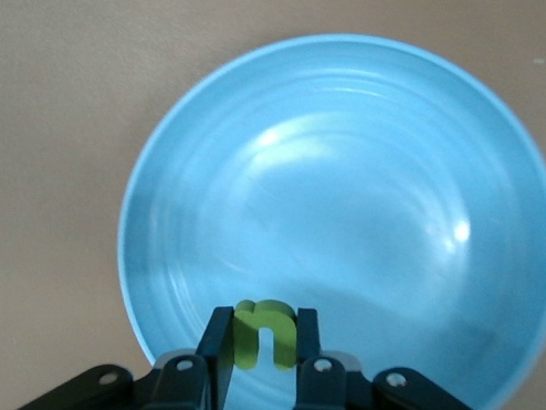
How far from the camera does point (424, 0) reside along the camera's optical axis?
0.198 m

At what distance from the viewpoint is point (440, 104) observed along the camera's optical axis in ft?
0.620

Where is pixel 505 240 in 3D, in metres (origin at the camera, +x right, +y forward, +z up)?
(0.109, 0.196, -0.017)

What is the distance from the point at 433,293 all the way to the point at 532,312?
43 millimetres

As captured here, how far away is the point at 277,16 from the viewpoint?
205 mm

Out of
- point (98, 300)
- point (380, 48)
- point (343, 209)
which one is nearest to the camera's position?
point (380, 48)

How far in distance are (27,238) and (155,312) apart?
0.082 meters

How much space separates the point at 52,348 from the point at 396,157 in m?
0.208

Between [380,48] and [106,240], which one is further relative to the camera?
[106,240]

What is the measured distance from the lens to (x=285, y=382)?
21.9 centimetres

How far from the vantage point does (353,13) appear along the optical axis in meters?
0.201

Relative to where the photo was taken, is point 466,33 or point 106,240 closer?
point 466,33

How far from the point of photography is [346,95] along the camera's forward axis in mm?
197

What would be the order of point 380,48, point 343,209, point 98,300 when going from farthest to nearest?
1. point 98,300
2. point 343,209
3. point 380,48

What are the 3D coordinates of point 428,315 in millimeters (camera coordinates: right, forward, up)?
(77, 211, -55)

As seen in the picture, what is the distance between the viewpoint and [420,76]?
0.186 m

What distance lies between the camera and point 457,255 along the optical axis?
0.206 m

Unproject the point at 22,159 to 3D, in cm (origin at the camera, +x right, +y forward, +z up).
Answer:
(-13.0, 22.6, 2.4)

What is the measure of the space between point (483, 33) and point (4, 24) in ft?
0.779

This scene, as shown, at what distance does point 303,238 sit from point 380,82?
8.3cm

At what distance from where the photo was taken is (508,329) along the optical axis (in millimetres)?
197

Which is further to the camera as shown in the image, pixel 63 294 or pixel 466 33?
pixel 63 294
